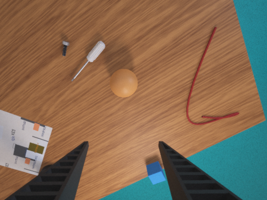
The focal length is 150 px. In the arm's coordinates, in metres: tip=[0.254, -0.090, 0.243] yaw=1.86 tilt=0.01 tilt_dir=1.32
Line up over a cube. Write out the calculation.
Cube: pixel (155, 173)
Where the gripper would land: (122, 90)
Gap right in the picture ~ 0.102 m
Gap up in the picture ~ -0.274 m
Picture right, in the arm's axes = (cos(yaw), sin(yaw)) = (cos(1.86), sin(1.86)) = (-0.285, 0.958)
Picture up, in the arm's axes = (-sin(yaw), cos(yaw)) = (-0.958, -0.285)
Move = gap right * picture right + gap up * picture up = 0.102 * (-0.285, 0.958) + (-0.274) * (-0.958, -0.285) = (0.233, 0.176) m
Goal = tip + move = (0.254, -0.090) + (0.233, 0.176) = (0.487, 0.086) m
Distance to move = sqrt(0.233**2 + 0.176**2) = 0.292 m
Lined up to begin with (within 0.02 m)? 0.292 >= 0.02, so no
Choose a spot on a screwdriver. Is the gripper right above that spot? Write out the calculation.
Screwdriver: pixel (93, 55)
Where the gripper would land: (122, 90)
Gap right in the picture ~ -0.069 m
Gap up in the picture ~ 0.070 m
Picture right, in the arm's axes = (cos(yaw), sin(yaw)) = (cos(1.86), sin(1.86)) = (-0.285, 0.958)
Picture up, in the arm's axes = (-sin(yaw), cos(yaw)) = (-0.958, -0.285)
Move = gap right * picture right + gap up * picture up = -0.069 * (-0.285, 0.958) + 0.070 * (-0.958, -0.285) = (-0.047, -0.086) m
Goal = tip + move = (0.254, -0.090) + (-0.047, -0.086) = (0.207, -0.176) m
Distance to move = sqrt((-0.047)**2 + (-0.086)**2) = 0.098 m
Lined up (within 0.02 m)? 0.098 >= 0.02, so no
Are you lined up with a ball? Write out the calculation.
Ball: pixel (123, 82)
Where the gripper would land: (122, 90)
Gap right in the picture ~ 0.001 m
Gap up in the picture ~ 0.017 m
Picture right, in the arm's axes = (cos(yaw), sin(yaw)) = (cos(1.86), sin(1.86)) = (-0.285, 0.958)
Picture up, in the arm's axes = (-sin(yaw), cos(yaw)) = (-0.958, -0.285)
Move = gap right * picture right + gap up * picture up = 0.001 * (-0.285, 0.958) + 0.017 * (-0.958, -0.285) = (-0.017, -0.004) m
Goal = tip + move = (0.254, -0.090) + (-0.017, -0.004) = (0.237, -0.094) m
Distance to move = sqrt((-0.017)**2 + (-0.004)**2) = 0.017 m
Lined up (within 0.02 m)? 0.017 < 0.02, so yes
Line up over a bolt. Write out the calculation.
Bolt: pixel (64, 47)
Where the gripper would land: (122, 90)
Gap right in the picture ~ -0.132 m
Gap up in the picture ~ 0.085 m
Picture right, in the arm's axes = (cos(yaw), sin(yaw)) = (cos(1.86), sin(1.86)) = (-0.285, 0.958)
Picture up, in the arm's axes = (-sin(yaw), cos(yaw)) = (-0.958, -0.285)
Move = gap right * picture right + gap up * picture up = -0.132 * (-0.285, 0.958) + 0.085 * (-0.958, -0.285) = (-0.044, -0.151) m
Goal = tip + move = (0.254, -0.090) + (-0.044, -0.151) = (0.210, -0.241) m
Distance to move = sqrt((-0.044)**2 + (-0.151)**2) = 0.157 m
Lined up to begin with (within 0.02 m)? 0.157 >= 0.02, so no
